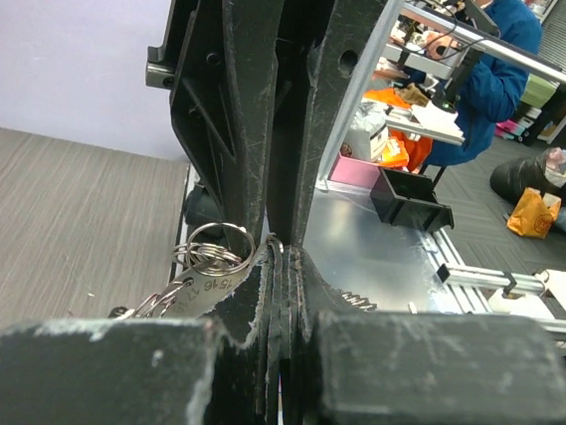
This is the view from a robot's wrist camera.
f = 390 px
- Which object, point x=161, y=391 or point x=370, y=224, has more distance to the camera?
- Point x=370, y=224 is more distant.
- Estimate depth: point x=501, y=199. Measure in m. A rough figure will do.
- 3.09 m from the camera.
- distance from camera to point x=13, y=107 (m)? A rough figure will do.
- Close to 0.74 m.
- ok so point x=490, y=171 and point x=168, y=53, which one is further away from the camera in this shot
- That would be point x=490, y=171.
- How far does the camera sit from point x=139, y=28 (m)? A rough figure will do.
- It's 0.67 m away.
